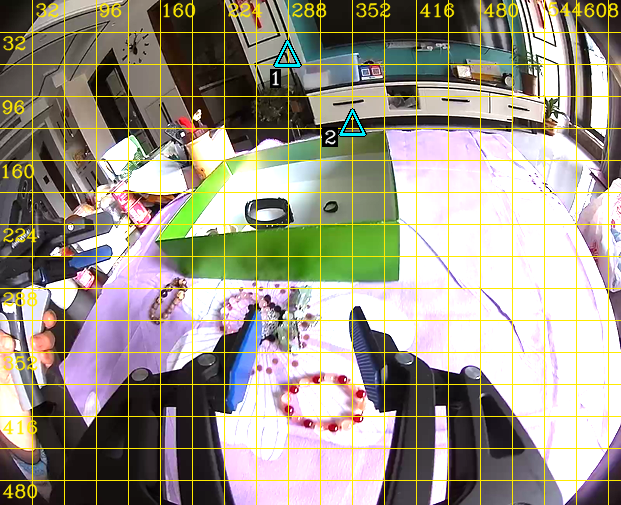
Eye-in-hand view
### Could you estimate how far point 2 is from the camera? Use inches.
roughly 65.0 in

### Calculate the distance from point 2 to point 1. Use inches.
roughly 34.1 in

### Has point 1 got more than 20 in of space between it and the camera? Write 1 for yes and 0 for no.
1

